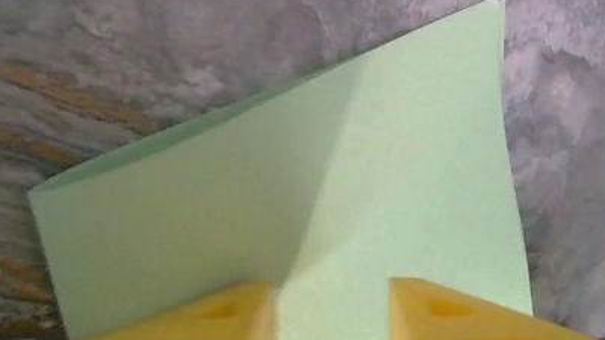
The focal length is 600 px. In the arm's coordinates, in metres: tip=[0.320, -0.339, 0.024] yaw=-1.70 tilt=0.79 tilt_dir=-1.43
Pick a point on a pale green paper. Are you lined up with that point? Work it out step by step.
Pale green paper: pixel (327, 179)
Going straight down, the gripper lands at: (294, 290)
Error right in the image ~ 0.007 m
Error up in the image ~ 0.018 m
Image right, in the arm's axes = (cos(yaw), sin(yaw)) = (cos(-1.70), sin(-1.70)) = (-0.129, -0.992)
Image up, in the arm's axes = (-sin(yaw), cos(yaw)) = (0.992, -0.129)
Move = error right * image right + error up * image up = 0.007 * (-0.129, -0.992) + 0.018 * (0.992, -0.129) = (0.017, -0.009) m
Goal = tip + move = (0.320, -0.339) + (0.017, -0.009) = (0.337, -0.348) m
Distance to move = sqrt(0.017**2 + (-0.009)**2) = 0.019 m
Lined up (within 0.02 m)? 0.019 < 0.02, so yes
